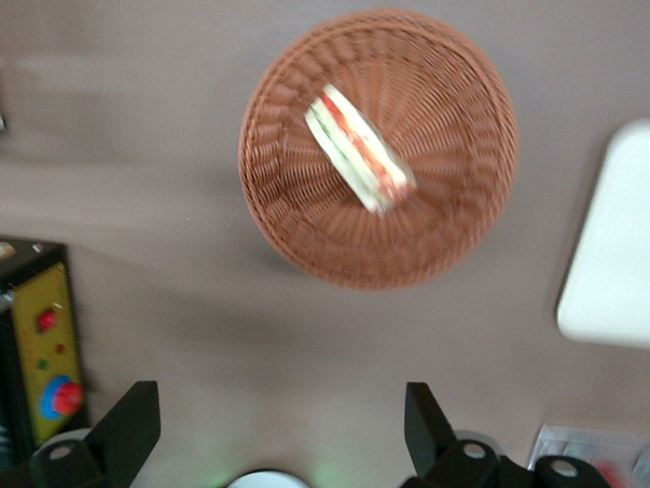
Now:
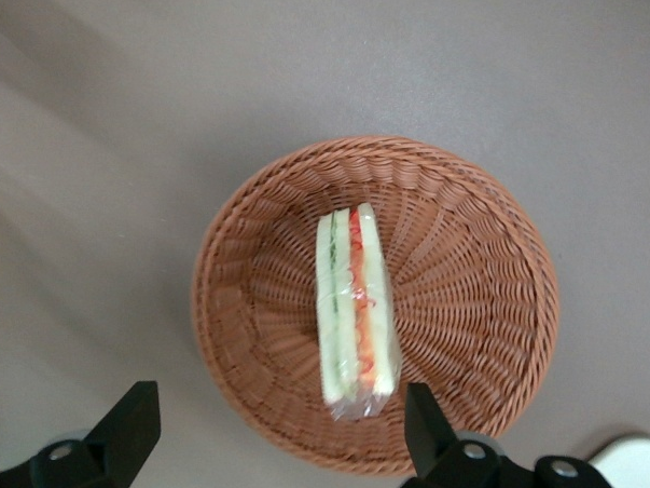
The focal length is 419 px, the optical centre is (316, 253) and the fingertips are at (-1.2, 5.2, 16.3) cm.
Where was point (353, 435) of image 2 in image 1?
[417, 253]
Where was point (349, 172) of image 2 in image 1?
[305, 72]
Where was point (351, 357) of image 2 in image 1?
[369, 174]
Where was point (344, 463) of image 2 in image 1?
[421, 272]
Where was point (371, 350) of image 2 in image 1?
[379, 163]
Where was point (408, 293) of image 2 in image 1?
[392, 128]
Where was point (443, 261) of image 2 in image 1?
[404, 93]
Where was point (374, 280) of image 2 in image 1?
[359, 125]
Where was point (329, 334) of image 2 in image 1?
[348, 172]
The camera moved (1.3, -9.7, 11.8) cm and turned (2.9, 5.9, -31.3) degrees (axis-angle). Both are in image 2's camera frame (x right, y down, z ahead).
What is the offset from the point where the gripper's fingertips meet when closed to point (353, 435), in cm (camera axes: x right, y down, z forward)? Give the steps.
Same point in image 1: (417, 253)
Lens distortion: small
With the camera's turn undone = (417, 253) rotated by (-2.9, -5.9, 31.3) degrees = (355, 313)
Parallax in y = 313 - 435 = -122 px
Pixels from centre = 313 - 253 = 60 px
Depth = (focal length * move down - pixels from centre * move ahead) / parallax = (419 * (-9.7) - 60 * 11.8) / (-122) = (-4064.3 - 708) / (-122) = -4772.3 / (-122) = 39.1 cm
Right of the camera = (x - centre x) * depth / focal length = (353 - 316) * 39.1 / 419 = 3.5 cm
Down from the camera = (y - centre y) * depth / focal length = (435 - 253) * 39.1 / 419 = 17.0 cm
Offset = (right, down, depth) - fingertips = (3.5, 17.0, 39.1) - (-1.2, 5.2, 16.3) = (4.7, 11.8, 22.8) cm
If I closed now, would that point be between the fingertips? no
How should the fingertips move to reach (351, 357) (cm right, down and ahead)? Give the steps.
Same point in image 1: (369, 174)
Lens distortion: small
With the camera's turn undone = (369, 174) rotated by (-2.9, -5.9, 31.3) degrees = (354, 222)
Parallax in y = 222 - 357 = -135 px
Pixels from centre = 222 - 253 = -31 px
Depth = (focal length * move down - pixels from centre * move ahead) / parallax = (419 * (-9.7) - (-31) * 11.8) / (-135) = (-4064.3 - (-365.8)) / (-135) = -3698.5 / (-135) = 27.4 cm
Right of the camera = (x - centre x) * depth / focal length = (351 - 316) * 27.4 / 419 = 2.3 cm
Down from the camera = (y - centre y) * depth / focal length = (357 - 253) * 27.4 / 419 = 6.8 cm
Offset = (right, down, depth) - fingertips = (2.3, 6.8, 27.4) - (-1.2, 5.2, 16.3) = (3.5, 1.6, 11.1) cm
If I closed now, would that point be between the fingertips? no
